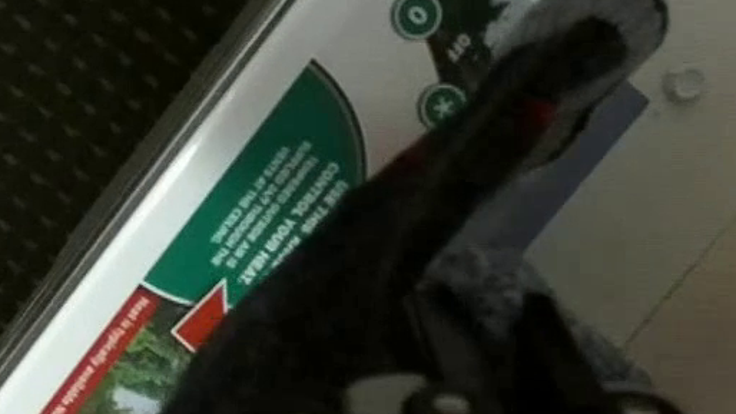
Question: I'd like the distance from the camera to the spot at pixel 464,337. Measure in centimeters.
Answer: 15.3 cm

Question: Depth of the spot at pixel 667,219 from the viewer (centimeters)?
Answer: 27.8 cm

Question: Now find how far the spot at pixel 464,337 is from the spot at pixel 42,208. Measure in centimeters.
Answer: 79.5 cm

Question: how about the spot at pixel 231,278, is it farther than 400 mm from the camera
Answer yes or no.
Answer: no

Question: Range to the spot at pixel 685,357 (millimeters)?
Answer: 283 mm

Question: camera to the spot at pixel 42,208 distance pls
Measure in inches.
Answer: 35.1 in

